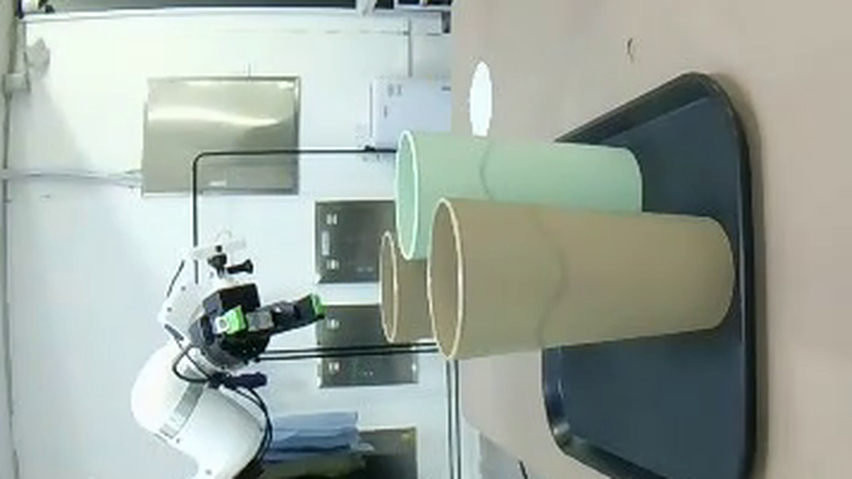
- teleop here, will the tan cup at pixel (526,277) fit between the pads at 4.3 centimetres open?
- nope
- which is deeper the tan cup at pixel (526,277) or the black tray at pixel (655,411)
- the black tray
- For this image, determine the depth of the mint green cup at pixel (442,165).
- 53.1 centimetres
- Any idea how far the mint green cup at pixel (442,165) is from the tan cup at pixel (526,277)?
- 14.1 centimetres
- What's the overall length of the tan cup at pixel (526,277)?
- 17.2 centimetres
